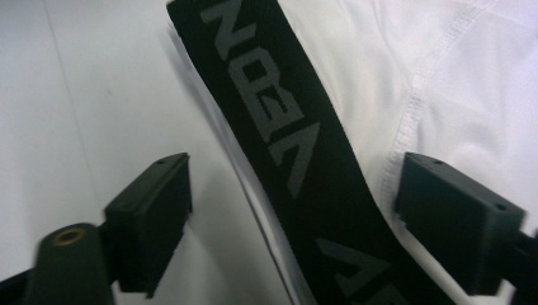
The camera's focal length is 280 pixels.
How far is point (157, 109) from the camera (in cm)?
11.5
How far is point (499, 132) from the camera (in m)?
0.11
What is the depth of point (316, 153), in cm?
8.7
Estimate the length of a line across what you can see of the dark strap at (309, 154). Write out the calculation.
True size ≈ 3.2 cm
Endpoints: (261, 183), (344, 134)
Apparent size = √((344 - 261)² + (183 - 134)²) = 96 px
